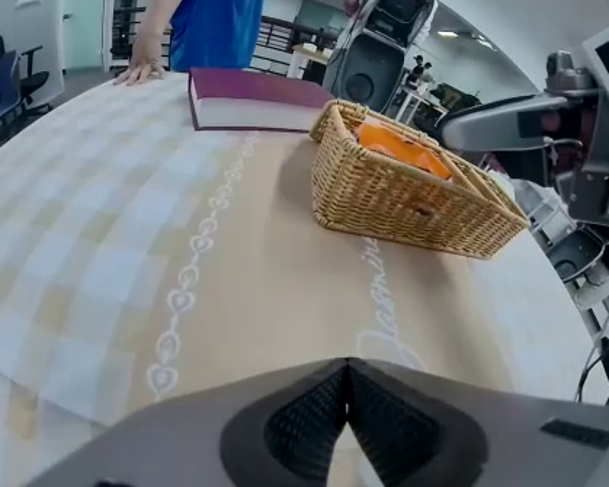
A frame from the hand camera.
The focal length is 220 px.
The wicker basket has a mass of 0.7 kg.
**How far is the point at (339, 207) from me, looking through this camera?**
20.7 centimeters

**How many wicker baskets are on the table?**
One

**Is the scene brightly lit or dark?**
Bright

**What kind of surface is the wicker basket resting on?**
A table with a checked, patterned tablecloth

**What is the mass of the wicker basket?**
The wicker basket has a mass of 0.7 kg.

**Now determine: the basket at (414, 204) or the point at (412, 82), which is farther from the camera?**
The point at (412, 82)

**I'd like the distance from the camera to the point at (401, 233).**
23.0 centimeters

